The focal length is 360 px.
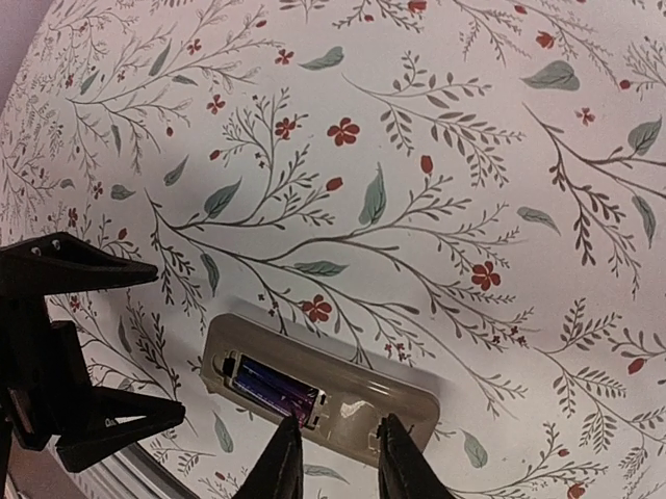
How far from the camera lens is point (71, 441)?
0.437 ft

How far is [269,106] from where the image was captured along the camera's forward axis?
0.200m

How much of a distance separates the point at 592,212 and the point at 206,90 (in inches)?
9.61

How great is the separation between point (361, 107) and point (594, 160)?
12.8 cm

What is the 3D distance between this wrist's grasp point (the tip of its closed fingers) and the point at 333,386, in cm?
6.9

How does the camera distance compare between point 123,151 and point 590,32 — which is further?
point 123,151

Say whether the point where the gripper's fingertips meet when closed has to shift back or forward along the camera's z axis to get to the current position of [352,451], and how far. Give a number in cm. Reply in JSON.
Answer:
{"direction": "forward", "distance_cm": 6.2}

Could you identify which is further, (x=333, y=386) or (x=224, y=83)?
(x=224, y=83)

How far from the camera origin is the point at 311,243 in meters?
0.188

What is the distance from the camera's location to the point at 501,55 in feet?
0.522

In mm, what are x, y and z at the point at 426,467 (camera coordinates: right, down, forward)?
(20, 47, 64)

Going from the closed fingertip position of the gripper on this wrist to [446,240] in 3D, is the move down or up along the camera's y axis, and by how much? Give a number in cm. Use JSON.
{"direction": "up", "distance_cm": 5.5}

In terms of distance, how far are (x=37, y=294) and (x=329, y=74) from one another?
0.627 ft

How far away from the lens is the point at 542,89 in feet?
0.500

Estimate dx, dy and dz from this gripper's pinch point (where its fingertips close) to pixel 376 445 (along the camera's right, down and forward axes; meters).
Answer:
(0.019, 0.043, 0.059)

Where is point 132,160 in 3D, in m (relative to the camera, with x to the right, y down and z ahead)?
(-0.154, -0.066, 0.235)

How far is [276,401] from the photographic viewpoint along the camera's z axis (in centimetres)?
16.7

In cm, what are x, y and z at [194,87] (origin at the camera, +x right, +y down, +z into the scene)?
(-9.9, -11.2, 21.9)

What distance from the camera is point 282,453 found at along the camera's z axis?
7.1 cm

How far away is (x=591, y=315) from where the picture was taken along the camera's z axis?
143 millimetres

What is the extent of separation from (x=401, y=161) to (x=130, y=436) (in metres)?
0.204

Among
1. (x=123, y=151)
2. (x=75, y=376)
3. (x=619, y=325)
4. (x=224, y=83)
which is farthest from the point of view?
(x=123, y=151)

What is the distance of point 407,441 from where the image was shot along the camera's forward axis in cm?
7.5

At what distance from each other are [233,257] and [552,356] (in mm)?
182

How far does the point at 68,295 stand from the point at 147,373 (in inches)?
4.81

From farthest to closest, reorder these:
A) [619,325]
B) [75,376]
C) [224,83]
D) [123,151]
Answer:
[123,151] → [224,83] → [75,376] → [619,325]

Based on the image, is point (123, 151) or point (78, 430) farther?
point (123, 151)
